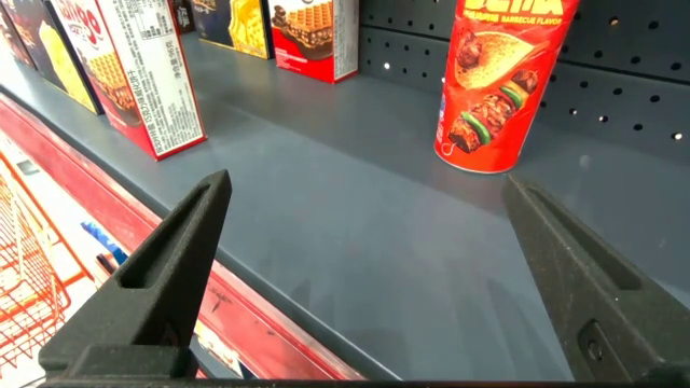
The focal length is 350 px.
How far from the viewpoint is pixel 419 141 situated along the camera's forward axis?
34.2cm

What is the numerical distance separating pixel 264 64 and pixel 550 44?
365 mm

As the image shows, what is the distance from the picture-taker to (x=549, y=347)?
190mm

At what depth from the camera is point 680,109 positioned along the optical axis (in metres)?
0.318

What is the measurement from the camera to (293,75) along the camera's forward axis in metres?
0.461

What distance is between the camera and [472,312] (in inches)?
8.12

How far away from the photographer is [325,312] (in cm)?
20.5

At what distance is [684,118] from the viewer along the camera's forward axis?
1.052 feet

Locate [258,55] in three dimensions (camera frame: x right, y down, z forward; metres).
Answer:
(-0.122, -0.201, 0.514)

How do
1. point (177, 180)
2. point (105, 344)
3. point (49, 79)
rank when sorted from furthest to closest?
point (49, 79) → point (177, 180) → point (105, 344)

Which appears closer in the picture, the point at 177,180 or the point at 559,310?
the point at 559,310

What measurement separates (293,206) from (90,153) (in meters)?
0.211

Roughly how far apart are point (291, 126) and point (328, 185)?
4.07 inches

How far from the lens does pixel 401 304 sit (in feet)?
0.688

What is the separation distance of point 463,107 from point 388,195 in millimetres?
92

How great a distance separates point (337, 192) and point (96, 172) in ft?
0.727

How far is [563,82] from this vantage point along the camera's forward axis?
1.159 feet

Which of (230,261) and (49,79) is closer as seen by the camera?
(230,261)

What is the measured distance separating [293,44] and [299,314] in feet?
1.170

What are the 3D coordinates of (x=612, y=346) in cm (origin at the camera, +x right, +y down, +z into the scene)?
(5.7, 3.2, 7.3)

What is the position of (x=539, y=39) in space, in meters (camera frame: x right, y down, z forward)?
(0.131, -0.103, 0.233)

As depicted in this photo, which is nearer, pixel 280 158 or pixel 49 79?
pixel 280 158

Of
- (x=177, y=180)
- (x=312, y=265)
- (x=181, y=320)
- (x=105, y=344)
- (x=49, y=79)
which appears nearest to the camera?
(x=105, y=344)
